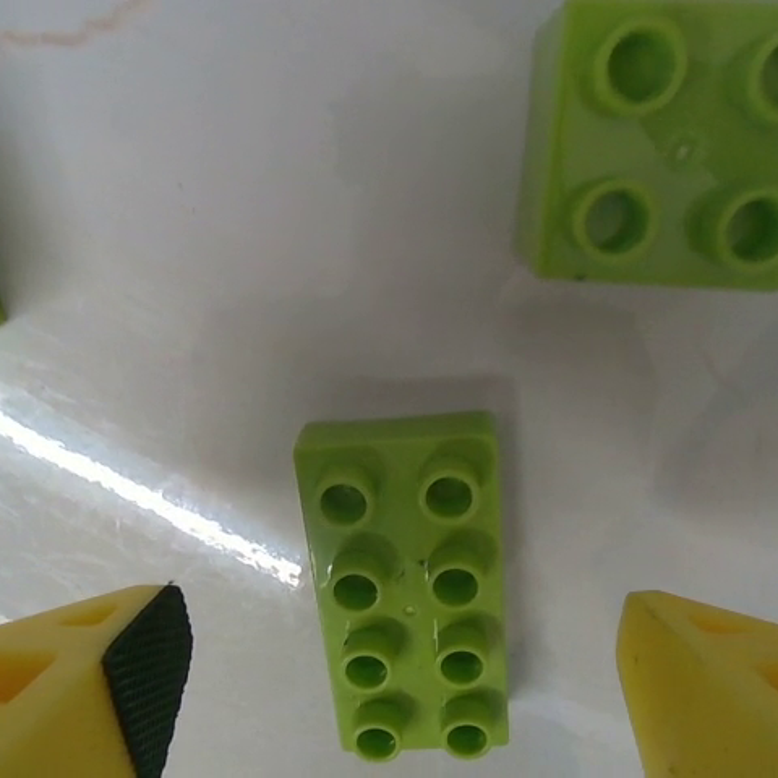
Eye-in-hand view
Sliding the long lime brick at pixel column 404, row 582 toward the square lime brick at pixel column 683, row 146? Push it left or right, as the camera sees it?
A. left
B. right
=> B
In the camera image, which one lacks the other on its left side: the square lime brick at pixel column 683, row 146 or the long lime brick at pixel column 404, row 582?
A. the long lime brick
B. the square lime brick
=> A
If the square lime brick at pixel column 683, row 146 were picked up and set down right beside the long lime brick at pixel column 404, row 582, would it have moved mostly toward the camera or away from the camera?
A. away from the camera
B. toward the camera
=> A
